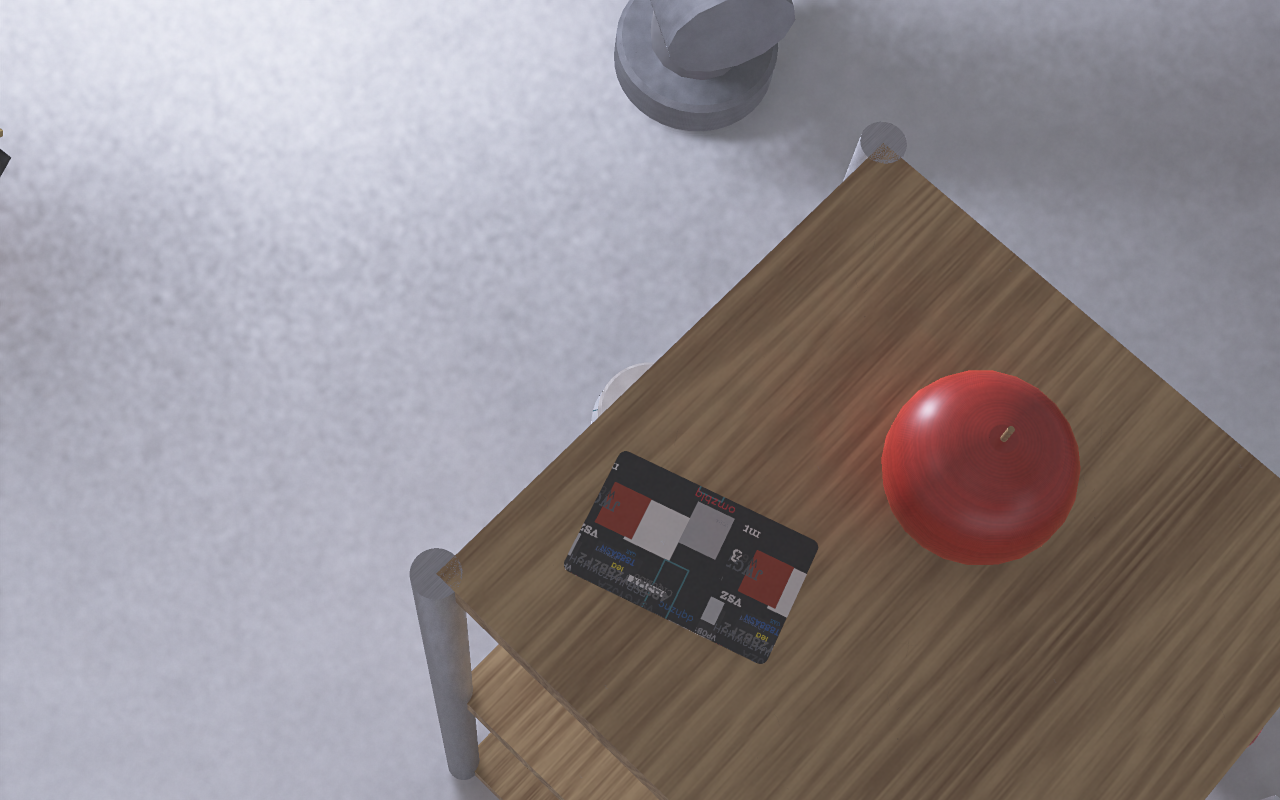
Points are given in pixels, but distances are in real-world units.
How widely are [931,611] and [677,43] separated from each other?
23.47 inches

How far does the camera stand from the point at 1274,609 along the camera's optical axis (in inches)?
27.10

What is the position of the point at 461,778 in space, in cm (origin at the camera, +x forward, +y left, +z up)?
(110.9, 11.3, -23.9)

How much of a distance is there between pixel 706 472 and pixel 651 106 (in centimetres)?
62.7

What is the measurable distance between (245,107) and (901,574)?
0.76 m

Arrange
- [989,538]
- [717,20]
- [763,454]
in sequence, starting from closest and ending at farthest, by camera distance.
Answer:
[989,538], [763,454], [717,20]

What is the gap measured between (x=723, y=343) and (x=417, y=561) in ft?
0.49

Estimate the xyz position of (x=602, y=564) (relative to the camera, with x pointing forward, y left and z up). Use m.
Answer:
(0.674, 0.014, -0.063)

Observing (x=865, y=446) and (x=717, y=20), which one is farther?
(x=717, y=20)

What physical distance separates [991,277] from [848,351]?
0.07 m

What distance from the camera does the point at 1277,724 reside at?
1166 mm

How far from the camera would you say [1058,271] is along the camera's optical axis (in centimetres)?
127.0

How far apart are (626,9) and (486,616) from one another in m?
0.72

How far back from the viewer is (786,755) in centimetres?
65.5

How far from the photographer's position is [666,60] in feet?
4.12

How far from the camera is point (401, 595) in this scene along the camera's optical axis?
1153 mm

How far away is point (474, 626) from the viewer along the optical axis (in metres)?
1.15

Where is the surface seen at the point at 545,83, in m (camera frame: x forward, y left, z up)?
(1.293, 0.070, 0.233)

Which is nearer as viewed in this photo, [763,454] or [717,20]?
[763,454]

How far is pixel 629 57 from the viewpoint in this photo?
4.151 feet

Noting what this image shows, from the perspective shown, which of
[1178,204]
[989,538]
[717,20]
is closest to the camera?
[989,538]

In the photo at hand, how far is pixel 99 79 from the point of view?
1.27 m
